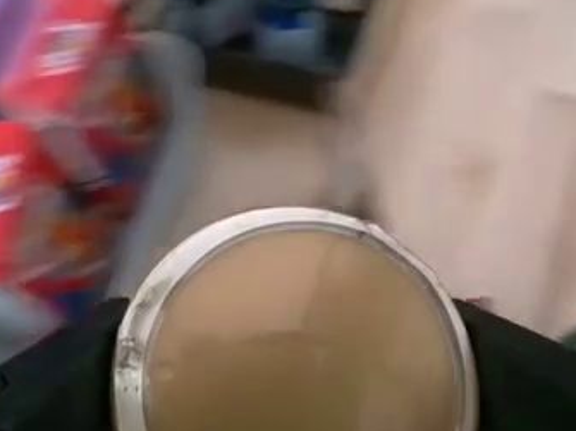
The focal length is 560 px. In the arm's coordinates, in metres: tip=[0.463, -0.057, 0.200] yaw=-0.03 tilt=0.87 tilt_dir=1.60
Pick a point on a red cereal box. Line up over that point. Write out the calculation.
Red cereal box: at (4, 242)
Going straight down, the gripper lands at: (288, 328)
Error right in the image: about -0.105 m
Error up in the image: about 0.064 m
Image right, in the arm's axes = (cos(yaw), sin(yaw)) = (cos(-0.03), sin(-0.03)) = (1.000, -0.030)
Image up, in the arm's axes = (-sin(yaw), cos(yaw)) = (0.030, 1.000)
Move = error right * image right + error up * image up = -0.105 * (1.000, -0.030) + 0.064 * (0.030, 1.000) = (-0.103, 0.067) m
New position = tip + move = (0.463, -0.057) + (-0.103, 0.067) = (0.360, 0.010) m
Length of the move = sqrt((-0.103)^2 + 0.067^2) = 0.123 m
Lined up before moving (within 0.02 m)? 0.123 >= 0.02, so no
